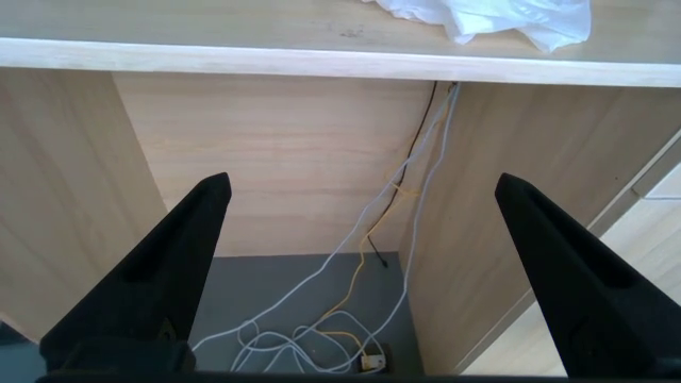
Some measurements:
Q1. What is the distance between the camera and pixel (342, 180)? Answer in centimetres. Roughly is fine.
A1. 101

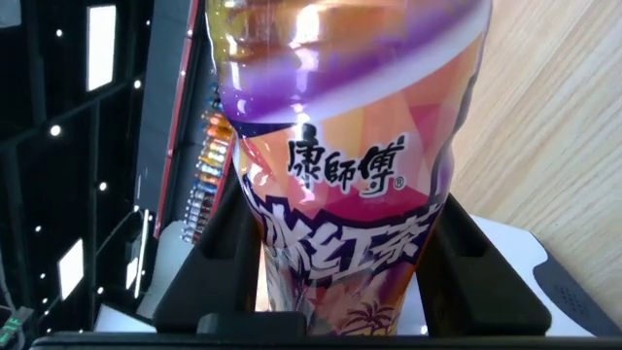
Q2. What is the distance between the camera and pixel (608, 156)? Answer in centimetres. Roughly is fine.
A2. 16

